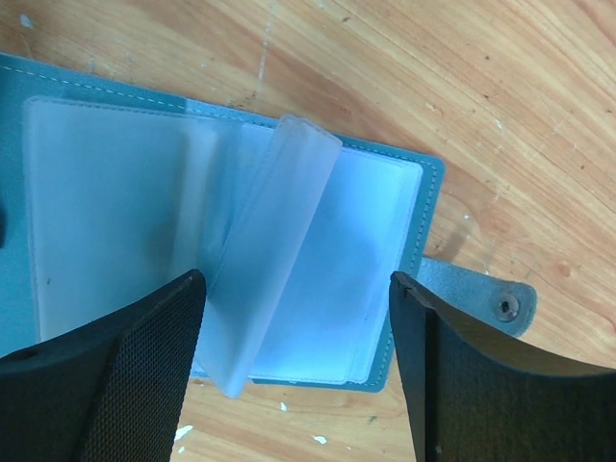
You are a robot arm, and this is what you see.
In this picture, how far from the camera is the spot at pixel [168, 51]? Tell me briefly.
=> About 137 mm from the camera.
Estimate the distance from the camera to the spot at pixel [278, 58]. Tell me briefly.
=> Maybe 146 mm.
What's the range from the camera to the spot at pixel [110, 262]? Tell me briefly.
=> Depth: 141 mm.
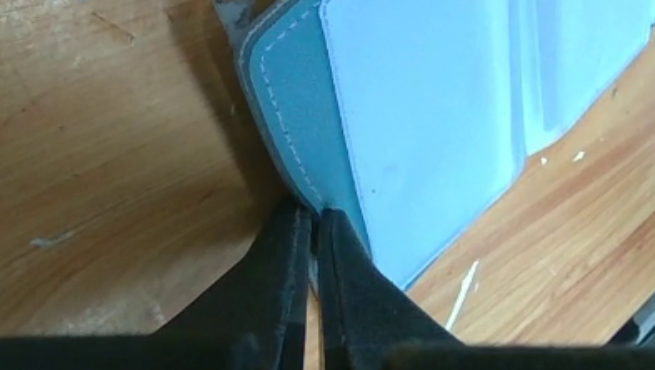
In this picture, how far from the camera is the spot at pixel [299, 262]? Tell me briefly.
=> About 112 mm from the camera.
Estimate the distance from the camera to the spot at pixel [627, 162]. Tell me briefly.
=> Maybe 290 mm.
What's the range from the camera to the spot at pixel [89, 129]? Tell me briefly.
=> Depth: 111 mm.
